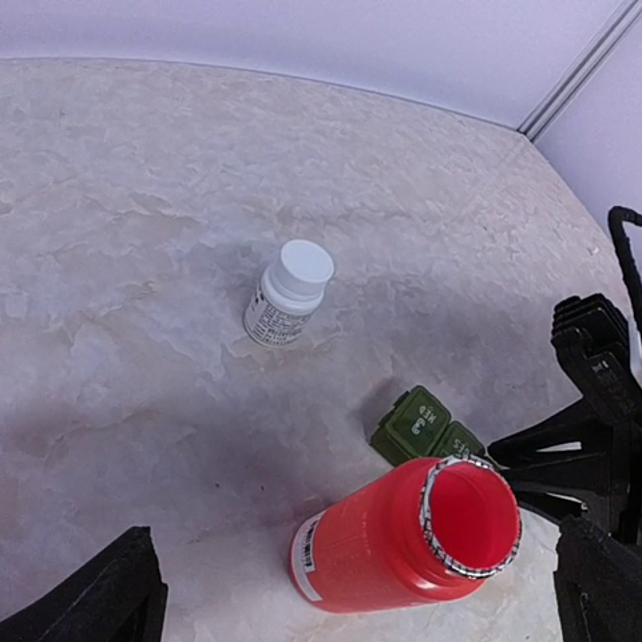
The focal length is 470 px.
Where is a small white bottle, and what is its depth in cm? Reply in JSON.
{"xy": [292, 284], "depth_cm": 22.7}
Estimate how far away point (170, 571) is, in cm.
17.3
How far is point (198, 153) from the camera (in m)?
0.330
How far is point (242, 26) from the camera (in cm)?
41.9
